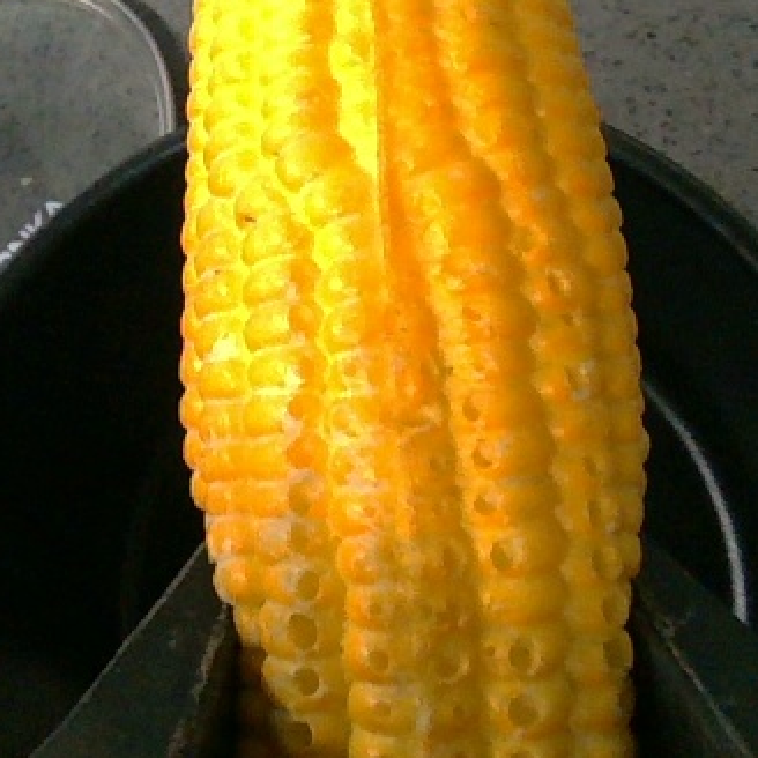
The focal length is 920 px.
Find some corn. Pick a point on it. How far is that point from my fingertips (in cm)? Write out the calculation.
Where the fingertips would meet: pixel (414, 527), depth ≈ 10.0 cm
Corn: pixel (400, 336), depth ≈ 7.5 cm
Ahead = object depth - fingertip depth = 7.5 - 10.0 = -2.5 cm
Right of the fingertips ≈ -0.3 cm
Down from the fingertips ≈ -2.1 cm
Distance = sqrt(ahead^2 + right^2 + down^2) = sqrt((-2.5)^2 + (-0.3)^2 + (-2.1)^2) = 3.3 cm
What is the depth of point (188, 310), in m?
0.09
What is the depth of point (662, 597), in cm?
7.9
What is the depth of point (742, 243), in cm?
14.6
